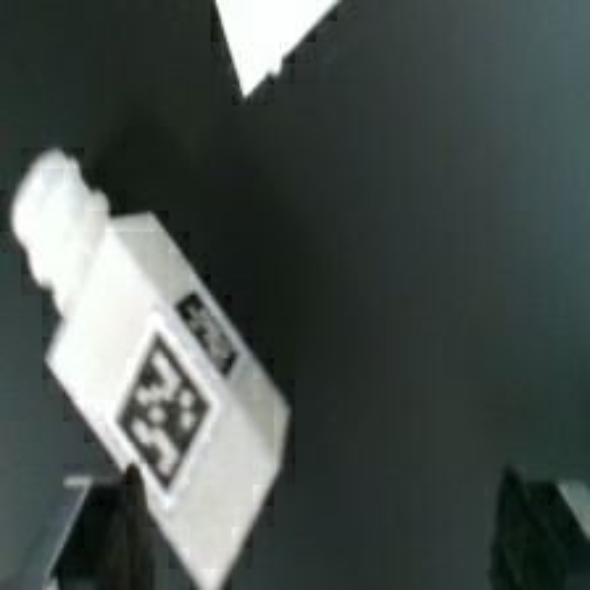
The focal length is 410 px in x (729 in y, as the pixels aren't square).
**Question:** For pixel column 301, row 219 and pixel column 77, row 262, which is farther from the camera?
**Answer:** Pixel column 301, row 219

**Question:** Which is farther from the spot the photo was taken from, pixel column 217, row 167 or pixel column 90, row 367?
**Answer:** Pixel column 217, row 167

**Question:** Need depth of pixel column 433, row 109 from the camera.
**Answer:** 0.137 metres

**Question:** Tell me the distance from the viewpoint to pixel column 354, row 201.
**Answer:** 0.141 metres

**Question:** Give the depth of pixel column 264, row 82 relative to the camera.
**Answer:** 0.139 metres

